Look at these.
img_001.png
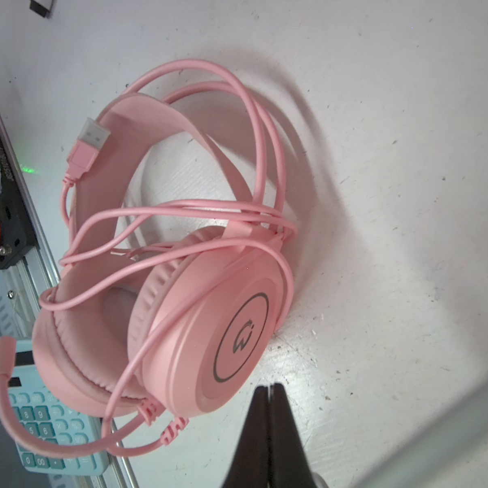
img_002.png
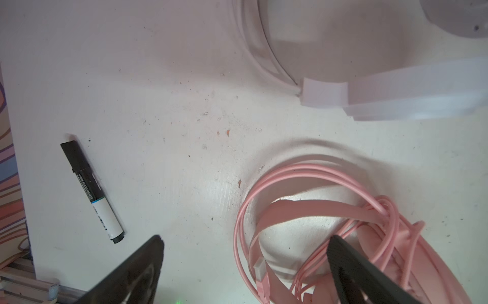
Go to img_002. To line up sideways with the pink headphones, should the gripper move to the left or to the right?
right
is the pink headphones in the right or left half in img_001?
left
